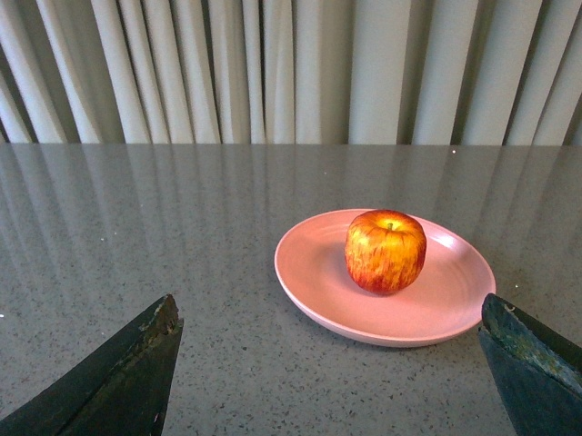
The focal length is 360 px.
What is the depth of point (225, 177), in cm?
57.7
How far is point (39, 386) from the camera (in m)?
0.248
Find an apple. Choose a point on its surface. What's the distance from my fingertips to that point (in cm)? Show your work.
Where the fingertips would meet: at (322, 299), depth ≈ 10.2 cm
Apple: at (385, 240), depth ≈ 29.1 cm
Forward = object depth − fingertip depth = 29.1 − 10.2 = 18.9 cm
Right of the fingertips ≈ 6.7 cm
Down from the fingertips ≈ -0.8 cm
Straight-line distance = √(forward² + right² + down²) = √(18.9² + 6.7² + (-0.8)²) = 20.1 cm
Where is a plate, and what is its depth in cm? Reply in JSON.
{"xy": [437, 308], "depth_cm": 31.0}
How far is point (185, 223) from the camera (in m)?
0.446
